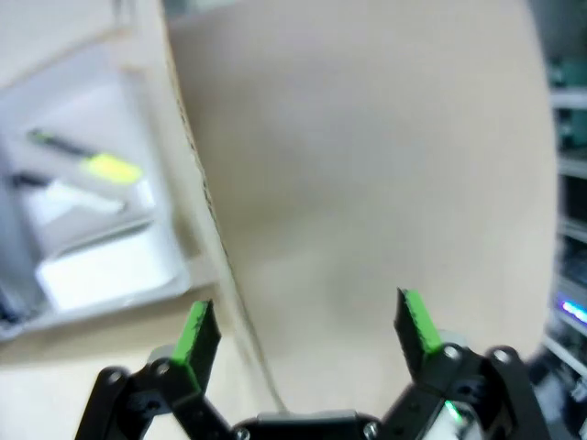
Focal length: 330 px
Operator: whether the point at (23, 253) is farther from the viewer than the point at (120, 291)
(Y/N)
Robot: Y.
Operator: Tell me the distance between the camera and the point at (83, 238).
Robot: 310 mm.
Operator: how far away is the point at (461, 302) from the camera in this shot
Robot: 402 mm.
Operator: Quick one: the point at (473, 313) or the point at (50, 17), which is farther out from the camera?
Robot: The point at (473, 313).
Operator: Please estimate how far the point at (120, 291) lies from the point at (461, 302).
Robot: 401 mm.
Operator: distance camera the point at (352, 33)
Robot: 293 mm.
